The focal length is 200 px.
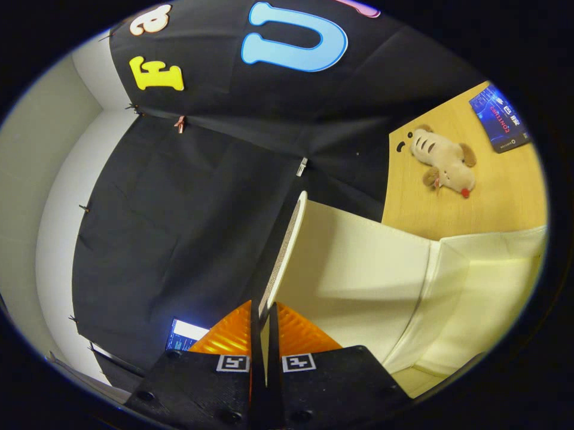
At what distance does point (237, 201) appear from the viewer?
2.826ft

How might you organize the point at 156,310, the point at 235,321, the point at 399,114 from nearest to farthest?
the point at 235,321 → the point at 399,114 → the point at 156,310

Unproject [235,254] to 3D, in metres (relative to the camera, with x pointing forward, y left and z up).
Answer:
(0.814, 0.220, -0.198)

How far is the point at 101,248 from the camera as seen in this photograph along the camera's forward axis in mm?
656

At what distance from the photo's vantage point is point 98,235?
2.177 ft

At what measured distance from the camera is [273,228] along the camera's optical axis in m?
0.87

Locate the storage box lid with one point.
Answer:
[285, 251]

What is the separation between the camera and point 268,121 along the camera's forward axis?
2.748 feet

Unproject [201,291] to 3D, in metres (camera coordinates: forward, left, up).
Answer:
(0.746, 0.373, -0.387)

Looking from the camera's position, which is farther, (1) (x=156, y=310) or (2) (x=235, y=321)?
(1) (x=156, y=310)

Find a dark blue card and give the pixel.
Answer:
(500, 118)

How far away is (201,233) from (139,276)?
411 millimetres

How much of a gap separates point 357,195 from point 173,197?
915 millimetres

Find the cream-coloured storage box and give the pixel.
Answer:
(452, 298)

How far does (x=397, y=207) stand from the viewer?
1.742 ft

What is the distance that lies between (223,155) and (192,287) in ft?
2.41

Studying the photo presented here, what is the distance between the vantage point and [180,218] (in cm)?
79.0

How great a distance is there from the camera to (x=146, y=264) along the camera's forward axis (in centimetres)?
71.1

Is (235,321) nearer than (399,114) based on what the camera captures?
Yes

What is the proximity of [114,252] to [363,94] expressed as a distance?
1330 mm

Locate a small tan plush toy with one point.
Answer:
(446, 162)

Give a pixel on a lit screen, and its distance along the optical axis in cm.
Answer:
(186, 334), 56.3 cm
